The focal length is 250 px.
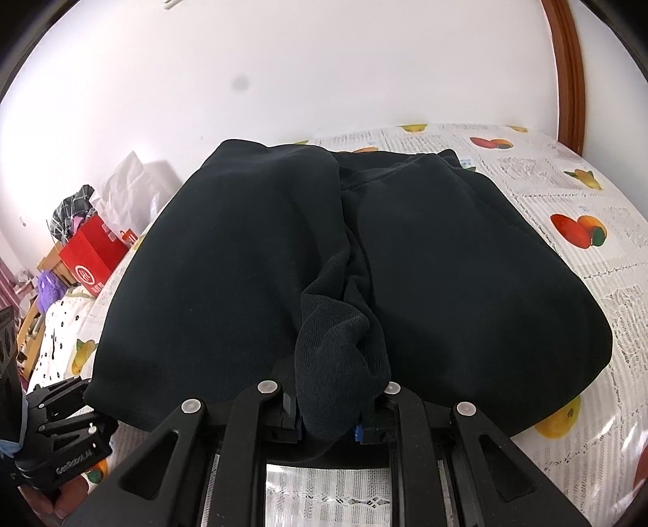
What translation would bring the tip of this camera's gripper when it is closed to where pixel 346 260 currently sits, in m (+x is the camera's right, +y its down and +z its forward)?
(0.009, -0.045, 0.019)

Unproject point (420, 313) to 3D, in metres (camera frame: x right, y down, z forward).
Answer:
(0.049, 0.020, 0.126)

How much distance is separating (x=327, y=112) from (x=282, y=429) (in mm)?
519

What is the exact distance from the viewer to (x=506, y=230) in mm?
143

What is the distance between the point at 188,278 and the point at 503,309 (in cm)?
19.8

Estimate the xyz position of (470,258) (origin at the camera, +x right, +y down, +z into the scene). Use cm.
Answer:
(8.9, -1.1, 13.8)

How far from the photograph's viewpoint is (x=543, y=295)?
110 mm

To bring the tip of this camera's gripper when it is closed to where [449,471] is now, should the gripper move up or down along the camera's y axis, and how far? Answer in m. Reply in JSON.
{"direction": "down", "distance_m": 0.022}

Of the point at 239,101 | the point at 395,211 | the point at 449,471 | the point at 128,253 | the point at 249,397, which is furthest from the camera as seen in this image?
the point at 239,101

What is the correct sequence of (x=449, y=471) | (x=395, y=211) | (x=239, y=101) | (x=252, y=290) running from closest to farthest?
1. (x=449, y=471)
2. (x=252, y=290)
3. (x=395, y=211)
4. (x=239, y=101)

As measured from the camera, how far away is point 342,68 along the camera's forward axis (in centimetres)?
35.3

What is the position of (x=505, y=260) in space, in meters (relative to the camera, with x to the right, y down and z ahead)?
(0.112, -0.009, 0.130)

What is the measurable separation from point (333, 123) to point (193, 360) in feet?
1.592

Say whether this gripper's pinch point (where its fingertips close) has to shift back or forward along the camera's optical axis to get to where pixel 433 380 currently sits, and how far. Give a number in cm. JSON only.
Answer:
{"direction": "back", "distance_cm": 2.3}

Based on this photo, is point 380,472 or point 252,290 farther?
point 252,290

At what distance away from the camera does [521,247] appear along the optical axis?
5.23 inches

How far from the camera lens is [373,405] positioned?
0.074 meters

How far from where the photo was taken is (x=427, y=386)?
0.345 ft

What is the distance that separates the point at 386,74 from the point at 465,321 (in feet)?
1.546

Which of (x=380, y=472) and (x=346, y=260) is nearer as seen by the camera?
(x=380, y=472)

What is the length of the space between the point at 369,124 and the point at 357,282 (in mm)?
433

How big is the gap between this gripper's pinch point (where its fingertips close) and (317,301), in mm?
29

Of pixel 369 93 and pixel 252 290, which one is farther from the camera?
pixel 369 93

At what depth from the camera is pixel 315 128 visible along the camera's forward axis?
0.452 m

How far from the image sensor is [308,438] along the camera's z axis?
0.069 meters

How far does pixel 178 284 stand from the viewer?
0.150 m

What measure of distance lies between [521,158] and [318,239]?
0.342 metres
